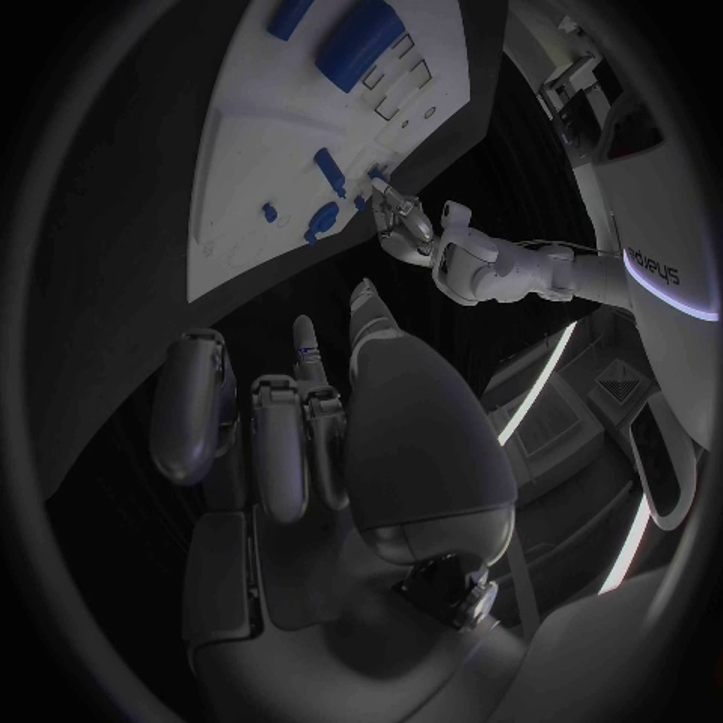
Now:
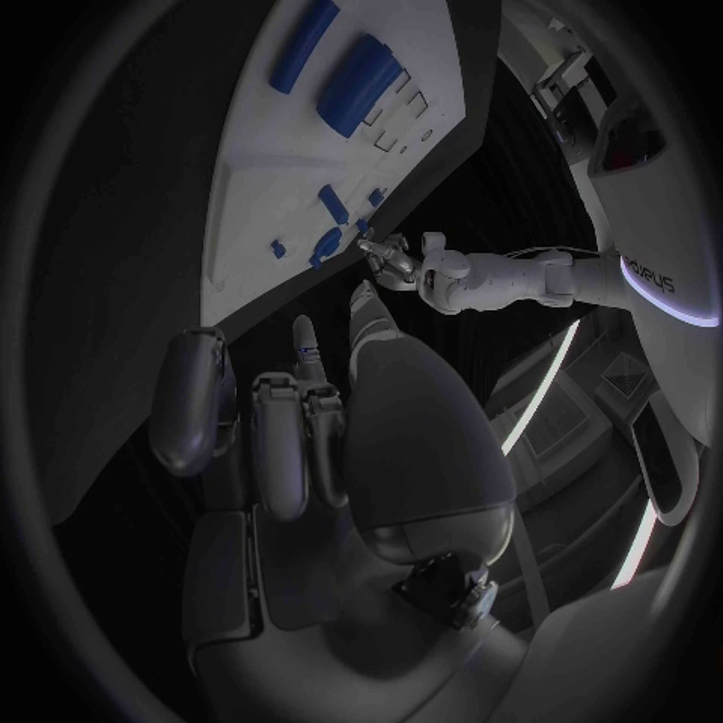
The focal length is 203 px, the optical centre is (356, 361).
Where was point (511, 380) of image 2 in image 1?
[505, 378]
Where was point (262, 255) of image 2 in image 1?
[254, 221]
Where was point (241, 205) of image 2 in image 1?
[232, 156]
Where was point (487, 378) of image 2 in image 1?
[481, 376]
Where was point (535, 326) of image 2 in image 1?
[532, 325]
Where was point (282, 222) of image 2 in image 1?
[275, 183]
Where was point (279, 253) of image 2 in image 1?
[270, 217]
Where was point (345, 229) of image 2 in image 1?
[343, 205]
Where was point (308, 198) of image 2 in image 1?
[303, 159]
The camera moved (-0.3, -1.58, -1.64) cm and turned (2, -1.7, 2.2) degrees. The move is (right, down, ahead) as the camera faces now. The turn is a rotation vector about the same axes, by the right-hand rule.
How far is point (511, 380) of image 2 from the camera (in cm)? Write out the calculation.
Same point in image 1: (505, 378)
Lens distortion: too large to triangulate
Estimated depth ≈ 230.7 cm
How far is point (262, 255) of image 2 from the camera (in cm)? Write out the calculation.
Same point in image 1: (254, 221)
Lens distortion: too large to triangulate
Estimated depth ≈ 20.5 cm
